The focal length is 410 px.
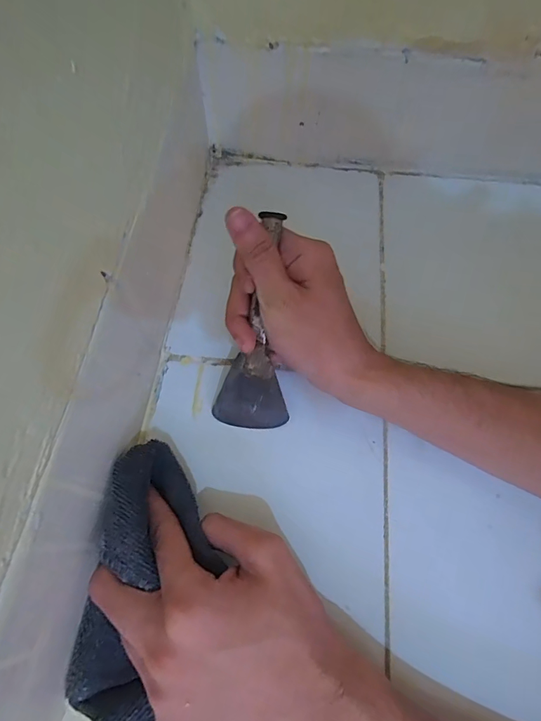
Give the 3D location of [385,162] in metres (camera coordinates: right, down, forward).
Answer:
(0.106, -0.184, 0.380)

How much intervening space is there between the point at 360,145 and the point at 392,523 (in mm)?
317

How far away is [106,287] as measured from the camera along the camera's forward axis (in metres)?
0.214

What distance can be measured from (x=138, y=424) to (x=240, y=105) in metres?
0.280

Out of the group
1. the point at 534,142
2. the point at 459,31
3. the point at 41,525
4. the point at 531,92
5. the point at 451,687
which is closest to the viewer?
the point at 41,525

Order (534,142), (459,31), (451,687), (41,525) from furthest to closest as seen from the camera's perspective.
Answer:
(534,142) → (459,31) → (451,687) → (41,525)

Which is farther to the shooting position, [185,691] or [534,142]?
[534,142]

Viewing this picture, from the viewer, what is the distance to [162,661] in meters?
0.184

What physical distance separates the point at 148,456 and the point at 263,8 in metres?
0.312

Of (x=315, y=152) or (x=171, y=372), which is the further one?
(x=315, y=152)

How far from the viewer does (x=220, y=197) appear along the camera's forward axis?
383mm

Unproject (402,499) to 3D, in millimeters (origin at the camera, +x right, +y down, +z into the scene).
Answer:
(89, 93, 274)

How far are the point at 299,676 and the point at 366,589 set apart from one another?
0.247 ft

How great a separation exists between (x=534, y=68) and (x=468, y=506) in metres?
0.316

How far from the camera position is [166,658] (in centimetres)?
18.5

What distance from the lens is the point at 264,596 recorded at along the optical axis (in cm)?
20.1

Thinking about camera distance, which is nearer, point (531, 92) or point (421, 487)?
point (421, 487)

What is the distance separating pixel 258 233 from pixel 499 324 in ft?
1.036

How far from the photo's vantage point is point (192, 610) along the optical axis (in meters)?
0.187

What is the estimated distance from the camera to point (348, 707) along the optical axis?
18.7cm

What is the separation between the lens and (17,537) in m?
0.167

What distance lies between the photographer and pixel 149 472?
247 mm

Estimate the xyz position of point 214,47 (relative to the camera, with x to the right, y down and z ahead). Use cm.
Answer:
(-4.3, -23.7, 31.0)
